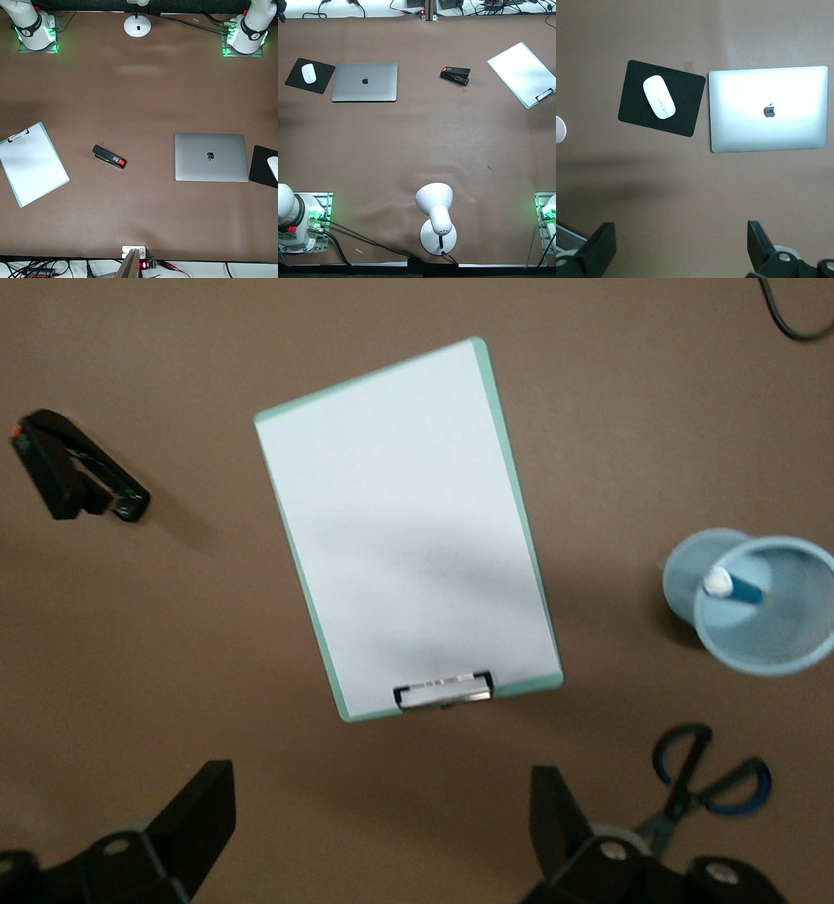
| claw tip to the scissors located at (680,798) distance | 391 mm |
